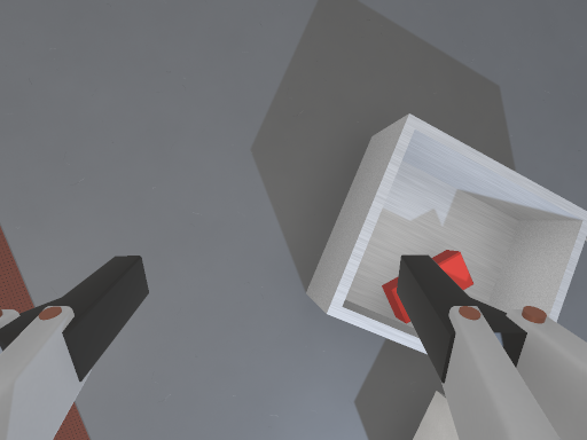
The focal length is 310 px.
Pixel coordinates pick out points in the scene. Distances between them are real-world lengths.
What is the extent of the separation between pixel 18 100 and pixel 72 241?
3.72 inches

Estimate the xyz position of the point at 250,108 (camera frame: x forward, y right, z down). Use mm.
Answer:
(226, -31, -80)

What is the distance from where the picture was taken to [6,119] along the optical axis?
0.648 feet

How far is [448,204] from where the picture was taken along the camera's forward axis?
0.252m

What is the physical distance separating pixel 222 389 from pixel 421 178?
21.5 centimetres

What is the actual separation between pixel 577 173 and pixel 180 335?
1.171ft

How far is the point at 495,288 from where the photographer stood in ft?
0.844

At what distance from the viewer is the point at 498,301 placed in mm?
250

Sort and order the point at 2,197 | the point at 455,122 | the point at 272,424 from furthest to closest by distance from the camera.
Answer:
the point at 455,122 → the point at 272,424 → the point at 2,197

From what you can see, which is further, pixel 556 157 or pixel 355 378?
pixel 556 157

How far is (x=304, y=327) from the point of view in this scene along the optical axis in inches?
9.16

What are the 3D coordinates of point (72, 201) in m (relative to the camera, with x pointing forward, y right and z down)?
(0.204, -0.143, -0.012)

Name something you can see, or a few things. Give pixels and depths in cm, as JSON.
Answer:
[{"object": "bin", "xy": [437, 217], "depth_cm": 25.0}]

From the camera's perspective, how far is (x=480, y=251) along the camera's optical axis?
25.7cm

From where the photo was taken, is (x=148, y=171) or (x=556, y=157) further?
(x=556, y=157)

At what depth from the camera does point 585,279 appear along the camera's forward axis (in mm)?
281

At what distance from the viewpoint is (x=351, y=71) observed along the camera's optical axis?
24.0cm

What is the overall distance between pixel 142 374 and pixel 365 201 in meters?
0.187
